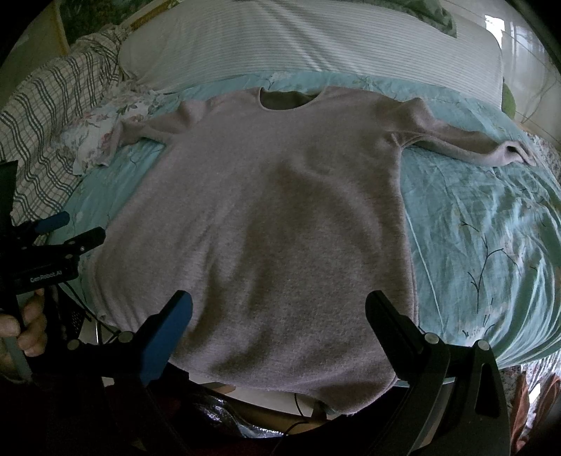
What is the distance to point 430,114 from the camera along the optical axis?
297mm

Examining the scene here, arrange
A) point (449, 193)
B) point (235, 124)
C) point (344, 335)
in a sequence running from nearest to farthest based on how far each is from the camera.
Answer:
point (344, 335) → point (449, 193) → point (235, 124)

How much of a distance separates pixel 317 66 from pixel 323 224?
563mm

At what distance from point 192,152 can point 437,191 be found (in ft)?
1.340

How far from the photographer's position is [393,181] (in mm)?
220

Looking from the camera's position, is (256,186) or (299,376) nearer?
(299,376)

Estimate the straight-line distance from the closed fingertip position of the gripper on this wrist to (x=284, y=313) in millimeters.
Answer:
54

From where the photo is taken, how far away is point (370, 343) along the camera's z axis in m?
0.143

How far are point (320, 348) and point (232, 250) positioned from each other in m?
0.135

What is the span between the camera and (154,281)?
0.229m

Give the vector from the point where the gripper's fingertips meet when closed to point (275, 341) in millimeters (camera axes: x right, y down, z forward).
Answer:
(-3, 54, 37)

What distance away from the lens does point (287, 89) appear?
0.465 metres

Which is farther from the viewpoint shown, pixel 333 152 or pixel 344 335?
pixel 333 152

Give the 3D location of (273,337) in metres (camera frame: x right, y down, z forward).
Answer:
(-0.004, 0.088, 0.167)

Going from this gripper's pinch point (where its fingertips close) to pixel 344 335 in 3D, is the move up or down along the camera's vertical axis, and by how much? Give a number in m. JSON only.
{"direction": "down", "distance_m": 0.045}

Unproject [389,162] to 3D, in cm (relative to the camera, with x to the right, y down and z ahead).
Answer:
(14.6, -9.3, 24.5)

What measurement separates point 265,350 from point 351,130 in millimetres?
341

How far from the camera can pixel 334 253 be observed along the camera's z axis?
7.51 inches

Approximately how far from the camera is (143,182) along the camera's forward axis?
0.342 m

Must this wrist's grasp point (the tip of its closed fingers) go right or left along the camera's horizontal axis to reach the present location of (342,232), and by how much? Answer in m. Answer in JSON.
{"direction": "right", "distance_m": 0.061}

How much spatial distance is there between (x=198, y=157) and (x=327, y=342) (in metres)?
0.353

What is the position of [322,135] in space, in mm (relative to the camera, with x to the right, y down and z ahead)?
(74, -163, 328)

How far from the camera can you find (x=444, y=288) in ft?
0.488

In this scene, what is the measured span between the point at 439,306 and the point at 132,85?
1.092 metres

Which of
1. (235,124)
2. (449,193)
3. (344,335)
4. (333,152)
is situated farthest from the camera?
(235,124)

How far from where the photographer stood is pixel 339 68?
1.580ft

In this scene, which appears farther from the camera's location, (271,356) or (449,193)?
(449,193)
